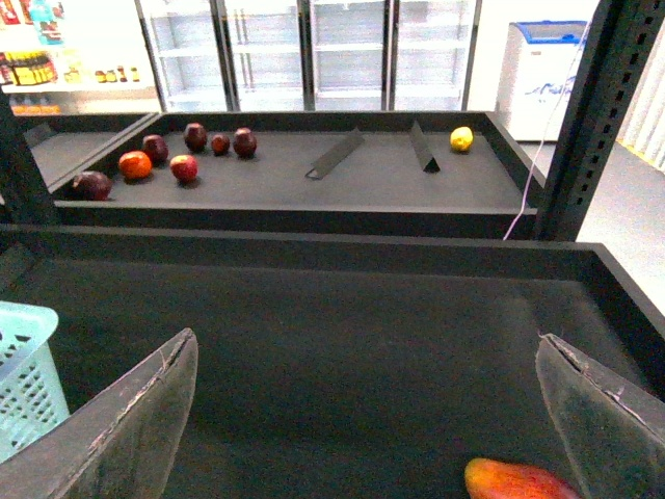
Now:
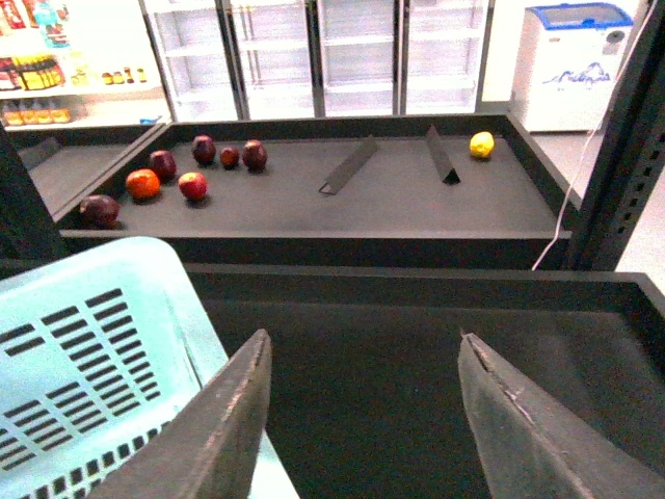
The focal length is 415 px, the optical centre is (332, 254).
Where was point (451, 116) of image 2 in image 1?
[434, 113]
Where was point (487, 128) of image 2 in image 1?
[467, 124]
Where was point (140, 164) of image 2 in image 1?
[133, 147]
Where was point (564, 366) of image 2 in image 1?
[527, 323]
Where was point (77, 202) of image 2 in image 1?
[69, 178]
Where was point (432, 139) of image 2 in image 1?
[415, 134]
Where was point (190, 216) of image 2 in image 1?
[180, 194]
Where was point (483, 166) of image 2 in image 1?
[463, 158]
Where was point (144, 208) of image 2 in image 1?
[137, 187]
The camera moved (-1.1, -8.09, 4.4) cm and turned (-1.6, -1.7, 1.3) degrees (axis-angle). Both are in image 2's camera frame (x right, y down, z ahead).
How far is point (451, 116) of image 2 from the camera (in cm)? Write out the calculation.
In image 1: (434, 113)
Lens distortion: small
With the camera's turn undone = (434, 113) rotated by (1.6, 1.7, -1.3) degrees = (445, 96)
Disparity in y = 96 - 116 = -20 px
Pixels from centre = 96 - 254 = -158 px
Depth = (focal length * move down - pixels from centre * move ahead) / disparity = (415 * (-8.09) - (-158) * 4.4) / (-20) = (-3357.35 - (-695.2)) / (-20) = -2662.15 / (-20) = 133.1 cm
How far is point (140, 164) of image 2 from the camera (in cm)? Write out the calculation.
In image 1: (133, 147)
Lens distortion: small
With the camera's turn undone = (133, 147) rotated by (1.6, 1.7, -1.3) degrees = (144, 141)
Disparity in y = 141 - 164 = -23 px
Pixels from centre = 141 - 254 = -113 px
Depth = (focal length * move down - pixels from centre * move ahead) / disparity = (415 * (-8.09) - (-113) * 4.4) / (-23) = (-3357.35 - (-497.2)) / (-23) = -2860.15 / (-23) = 124.4 cm
